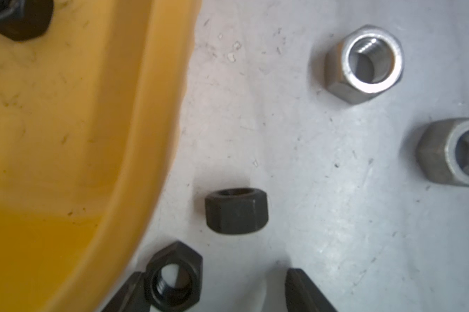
> To tow the silver nut located at (x=364, y=62) toward the nearer side edge of the picture, do you pull it right?
yes
> To move the silver nut located at (x=364, y=62) toward the middle of the image, do I slide it left or right?
left
> Which way should the shallow yellow-orange plastic storage box located at (x=13, y=178) slide to reach the nearer side edge of the photo, left or right?
left
